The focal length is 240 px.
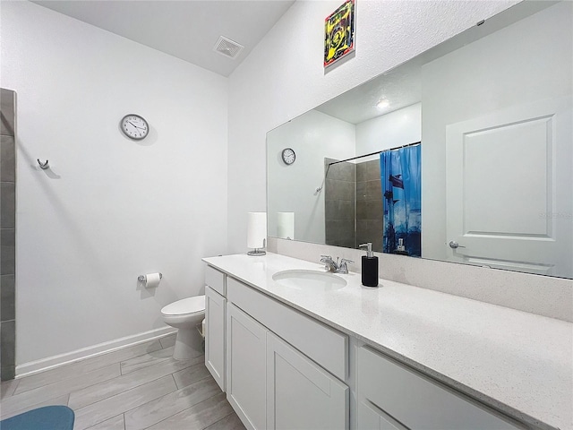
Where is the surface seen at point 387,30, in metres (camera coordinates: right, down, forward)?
(0.50, -0.93, 1.18)

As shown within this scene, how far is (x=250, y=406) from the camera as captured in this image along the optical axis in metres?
1.17

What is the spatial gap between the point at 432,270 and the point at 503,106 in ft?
2.20

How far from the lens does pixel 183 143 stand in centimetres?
242

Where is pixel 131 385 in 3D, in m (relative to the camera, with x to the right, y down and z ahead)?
(-1.08, 1.18, 1.63)

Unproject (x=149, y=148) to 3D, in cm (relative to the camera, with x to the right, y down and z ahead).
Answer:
(-130, -63, 224)

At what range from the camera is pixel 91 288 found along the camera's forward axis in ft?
6.53

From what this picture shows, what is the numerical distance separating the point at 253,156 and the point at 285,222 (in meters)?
0.78

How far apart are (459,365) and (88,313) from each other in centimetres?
256

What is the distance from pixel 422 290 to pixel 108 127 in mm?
2604

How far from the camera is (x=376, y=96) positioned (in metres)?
1.24

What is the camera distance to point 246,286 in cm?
122

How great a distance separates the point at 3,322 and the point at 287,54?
284 cm

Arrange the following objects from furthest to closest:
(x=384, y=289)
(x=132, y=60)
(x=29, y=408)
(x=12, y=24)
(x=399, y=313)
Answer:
(x=132, y=60) → (x=12, y=24) → (x=29, y=408) → (x=384, y=289) → (x=399, y=313)

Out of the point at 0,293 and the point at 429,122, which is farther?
the point at 0,293

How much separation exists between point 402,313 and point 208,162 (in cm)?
236

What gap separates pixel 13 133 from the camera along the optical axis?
170cm

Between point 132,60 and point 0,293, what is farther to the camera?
point 132,60

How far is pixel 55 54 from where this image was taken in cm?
185

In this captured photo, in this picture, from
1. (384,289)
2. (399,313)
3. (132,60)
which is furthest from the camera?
(132,60)

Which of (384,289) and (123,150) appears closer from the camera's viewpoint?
(384,289)

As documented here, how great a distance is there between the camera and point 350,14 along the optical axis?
133 centimetres

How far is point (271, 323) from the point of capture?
1021 mm
